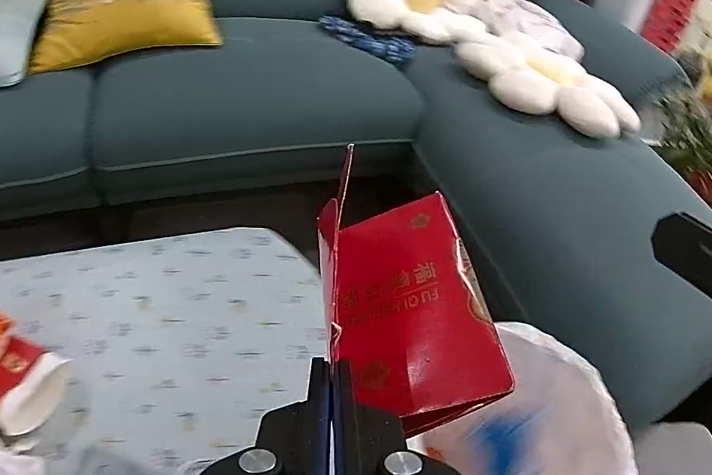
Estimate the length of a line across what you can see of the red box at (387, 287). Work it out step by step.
Actual span ≈ 5.1 cm
Opposite edges: (325, 311), (467, 258)
Apparent span = √((467 - 325)² + (311 - 258)²) = 152 px
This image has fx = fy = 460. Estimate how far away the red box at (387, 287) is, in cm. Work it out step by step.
Distance = focal length · actual span / apparent span = 460 · 5.1 / 152 = 15.4 cm
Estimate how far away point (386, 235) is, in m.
0.17
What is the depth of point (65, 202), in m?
0.81
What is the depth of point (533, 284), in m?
0.71
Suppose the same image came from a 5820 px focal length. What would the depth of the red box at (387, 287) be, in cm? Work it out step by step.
Distance = focal length · actual span / apparent span = 5820 · 5.1 / 152 = 195.3 cm
